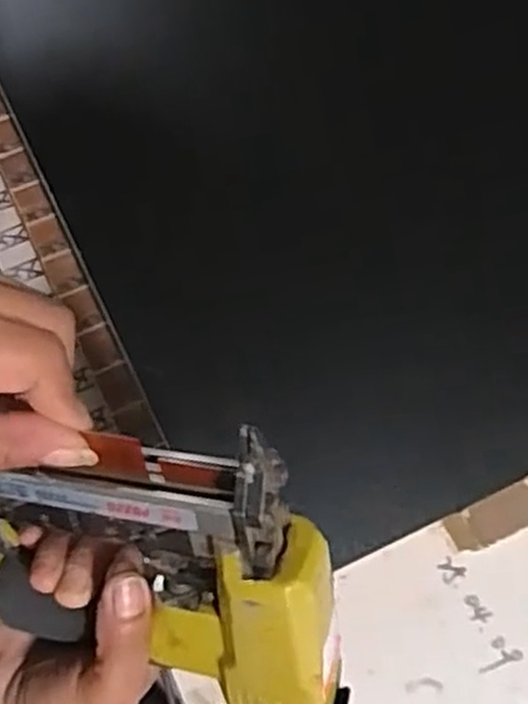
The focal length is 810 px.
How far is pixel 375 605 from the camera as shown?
1.731 ft

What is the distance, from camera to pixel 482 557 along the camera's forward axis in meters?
0.54

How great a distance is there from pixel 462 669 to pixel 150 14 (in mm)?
530

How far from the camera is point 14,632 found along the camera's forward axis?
35.8 centimetres

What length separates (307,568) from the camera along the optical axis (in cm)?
28.2

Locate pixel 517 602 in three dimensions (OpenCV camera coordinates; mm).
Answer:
(154, 155, 534)

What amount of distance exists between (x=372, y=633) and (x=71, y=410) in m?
0.32

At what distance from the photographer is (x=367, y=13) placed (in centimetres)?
67.9

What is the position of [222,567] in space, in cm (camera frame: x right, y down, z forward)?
(-1.5, 7.3, 27.7)

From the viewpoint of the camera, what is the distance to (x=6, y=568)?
342 millimetres

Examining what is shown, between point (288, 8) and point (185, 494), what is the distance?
1.702 feet

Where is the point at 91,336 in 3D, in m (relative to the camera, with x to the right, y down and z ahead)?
(-0.120, -0.010, 0.545)

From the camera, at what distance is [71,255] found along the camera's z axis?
55.5 cm

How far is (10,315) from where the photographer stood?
26.1cm

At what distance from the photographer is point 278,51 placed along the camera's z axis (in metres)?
0.68

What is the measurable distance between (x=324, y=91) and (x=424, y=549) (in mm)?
392
